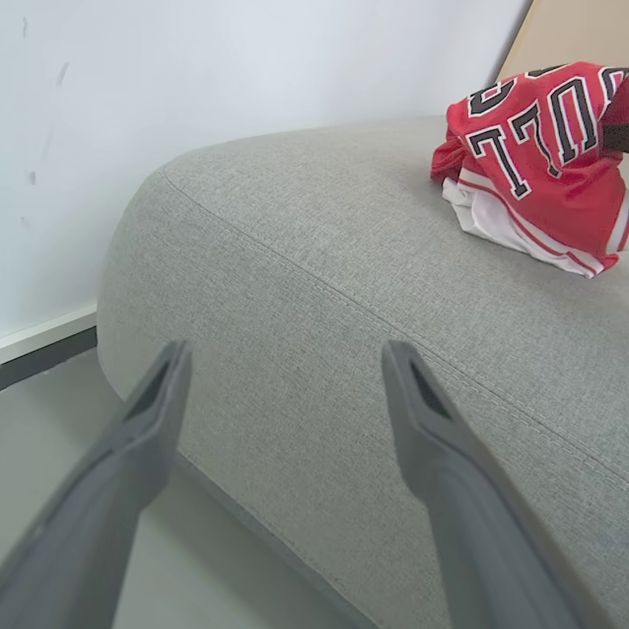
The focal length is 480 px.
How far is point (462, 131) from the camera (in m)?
0.37
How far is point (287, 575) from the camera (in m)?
0.48
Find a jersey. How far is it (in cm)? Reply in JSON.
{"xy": [538, 194], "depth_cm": 33.6}
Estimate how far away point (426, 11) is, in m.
0.84
